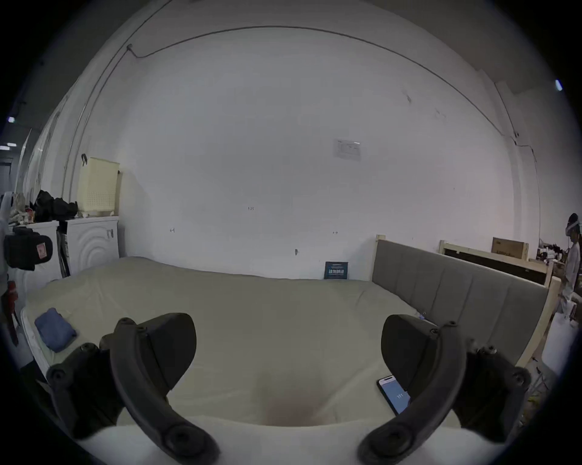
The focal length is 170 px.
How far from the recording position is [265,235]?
3.953 ft

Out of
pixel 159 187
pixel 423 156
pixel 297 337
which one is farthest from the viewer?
pixel 423 156

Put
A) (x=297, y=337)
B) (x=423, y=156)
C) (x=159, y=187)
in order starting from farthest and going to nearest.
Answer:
(x=423, y=156) → (x=159, y=187) → (x=297, y=337)

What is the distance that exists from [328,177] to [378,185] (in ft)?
1.39

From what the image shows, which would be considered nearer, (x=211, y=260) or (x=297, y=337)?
(x=297, y=337)

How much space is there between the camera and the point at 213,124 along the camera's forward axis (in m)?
1.11

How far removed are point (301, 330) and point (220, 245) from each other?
86.9 cm

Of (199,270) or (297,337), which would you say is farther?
(199,270)

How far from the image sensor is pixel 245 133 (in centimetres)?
113.5

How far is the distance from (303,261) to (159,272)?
1.03 meters

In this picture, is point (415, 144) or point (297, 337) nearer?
point (297, 337)

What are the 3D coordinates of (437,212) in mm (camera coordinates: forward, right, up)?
(1275, 1426, 194)

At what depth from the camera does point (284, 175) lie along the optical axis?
1.18 m

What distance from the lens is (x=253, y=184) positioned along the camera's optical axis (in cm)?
117.2

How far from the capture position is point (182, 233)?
116.8 centimetres

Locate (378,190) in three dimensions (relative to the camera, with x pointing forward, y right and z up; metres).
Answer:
(1.224, 0.687, 0.336)

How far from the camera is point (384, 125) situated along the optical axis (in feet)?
3.88

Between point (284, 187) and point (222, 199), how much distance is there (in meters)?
0.46

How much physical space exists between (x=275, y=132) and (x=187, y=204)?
2.815ft

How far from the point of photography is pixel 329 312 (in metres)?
0.72

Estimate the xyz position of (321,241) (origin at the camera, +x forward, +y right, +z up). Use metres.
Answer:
(1.232, 0.218, -0.064)

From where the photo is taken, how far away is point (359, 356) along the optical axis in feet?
1.40

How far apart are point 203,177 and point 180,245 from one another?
0.56m
